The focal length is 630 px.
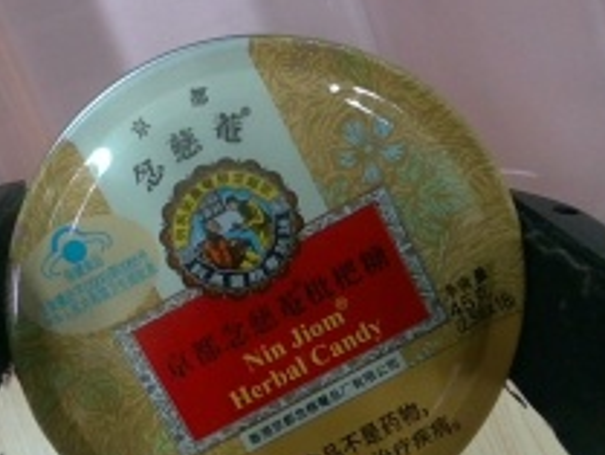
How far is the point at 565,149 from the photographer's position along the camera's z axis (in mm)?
195

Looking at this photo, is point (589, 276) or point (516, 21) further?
point (516, 21)

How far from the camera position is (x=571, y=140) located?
0.192 metres

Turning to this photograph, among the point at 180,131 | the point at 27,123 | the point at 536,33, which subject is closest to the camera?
the point at 180,131

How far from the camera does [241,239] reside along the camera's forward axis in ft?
0.250

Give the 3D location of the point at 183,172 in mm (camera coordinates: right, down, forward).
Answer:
(-14, -7, 73)

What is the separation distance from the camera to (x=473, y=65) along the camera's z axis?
22.0cm

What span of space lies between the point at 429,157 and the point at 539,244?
0.062 ft

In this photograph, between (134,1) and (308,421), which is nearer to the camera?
(308,421)

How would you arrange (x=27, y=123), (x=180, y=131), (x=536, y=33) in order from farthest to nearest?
(x=27, y=123)
(x=536, y=33)
(x=180, y=131)

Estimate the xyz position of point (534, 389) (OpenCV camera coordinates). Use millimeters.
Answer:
(30, 21, 91)

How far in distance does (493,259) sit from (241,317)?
0.033 metres

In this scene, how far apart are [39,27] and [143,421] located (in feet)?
0.636

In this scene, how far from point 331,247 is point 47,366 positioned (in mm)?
38

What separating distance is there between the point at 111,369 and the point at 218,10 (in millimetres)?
200

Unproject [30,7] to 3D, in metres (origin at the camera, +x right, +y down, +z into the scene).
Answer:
(-0.102, -0.083, 0.220)

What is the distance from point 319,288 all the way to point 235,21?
0.194 m

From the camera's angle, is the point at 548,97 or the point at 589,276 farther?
the point at 548,97

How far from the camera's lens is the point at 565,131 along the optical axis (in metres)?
0.194

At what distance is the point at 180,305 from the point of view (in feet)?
0.249

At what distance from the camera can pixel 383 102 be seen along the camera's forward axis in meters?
0.077

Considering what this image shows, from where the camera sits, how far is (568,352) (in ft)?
0.277

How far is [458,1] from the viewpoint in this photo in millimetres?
214
